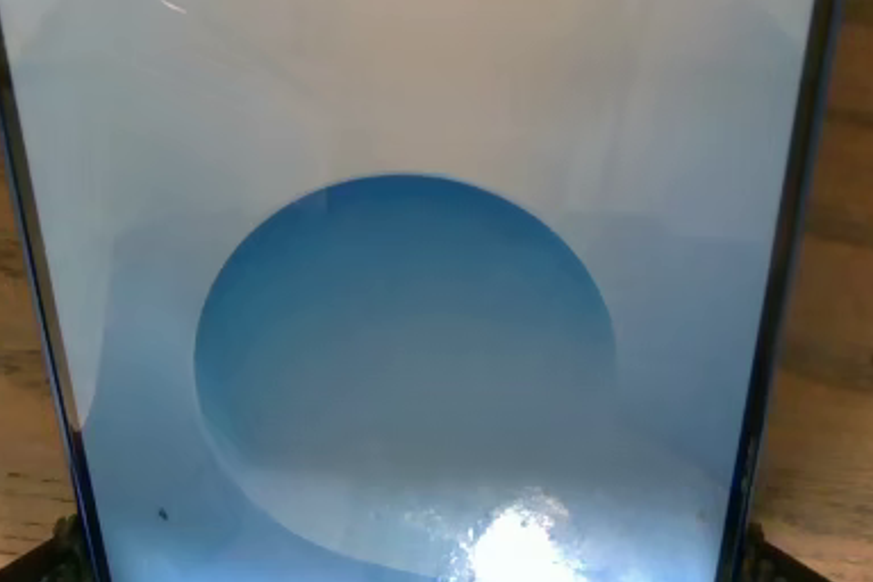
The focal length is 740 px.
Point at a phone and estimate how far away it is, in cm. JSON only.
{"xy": [408, 132], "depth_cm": 6.7}
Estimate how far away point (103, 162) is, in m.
0.068
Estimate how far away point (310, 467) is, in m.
0.080
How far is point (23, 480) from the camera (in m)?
0.091
